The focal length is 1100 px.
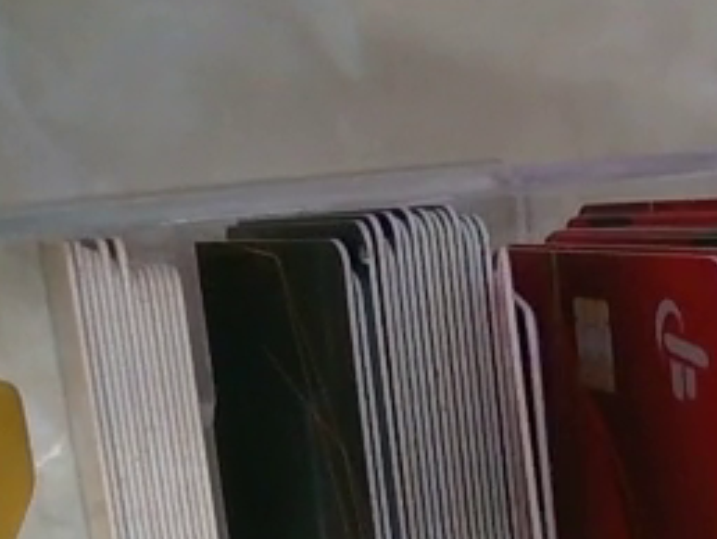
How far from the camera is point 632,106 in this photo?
0.585ft

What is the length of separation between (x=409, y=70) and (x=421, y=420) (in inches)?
3.19

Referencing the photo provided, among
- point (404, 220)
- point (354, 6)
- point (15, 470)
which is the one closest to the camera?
point (404, 220)

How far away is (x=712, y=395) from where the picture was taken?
10.0 centimetres

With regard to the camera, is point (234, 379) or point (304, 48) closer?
point (234, 379)

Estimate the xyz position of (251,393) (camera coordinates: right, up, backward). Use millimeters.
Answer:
(-12, -14, -130)

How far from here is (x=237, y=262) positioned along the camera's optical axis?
0.131 metres

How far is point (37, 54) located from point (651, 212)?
10.6cm

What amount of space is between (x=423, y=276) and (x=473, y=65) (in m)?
0.075

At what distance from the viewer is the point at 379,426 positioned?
0.378ft

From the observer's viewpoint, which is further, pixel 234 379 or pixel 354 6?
pixel 354 6

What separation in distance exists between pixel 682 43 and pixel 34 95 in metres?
0.104

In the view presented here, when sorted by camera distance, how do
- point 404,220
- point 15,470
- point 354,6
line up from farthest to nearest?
point 354,6 → point 15,470 → point 404,220

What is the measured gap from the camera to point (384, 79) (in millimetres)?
180

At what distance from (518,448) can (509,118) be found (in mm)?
78

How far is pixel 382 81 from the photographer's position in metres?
0.180

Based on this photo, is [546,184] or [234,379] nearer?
[234,379]

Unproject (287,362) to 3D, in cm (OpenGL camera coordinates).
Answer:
(-0.8, -1.1, -12.7)

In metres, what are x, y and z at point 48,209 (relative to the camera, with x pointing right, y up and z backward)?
(-0.048, 0.009, -0.185)

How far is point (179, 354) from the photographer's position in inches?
5.03

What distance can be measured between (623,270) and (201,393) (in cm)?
5.0

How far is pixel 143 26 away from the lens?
18.2 cm

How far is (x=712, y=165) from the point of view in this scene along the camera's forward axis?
0.178m
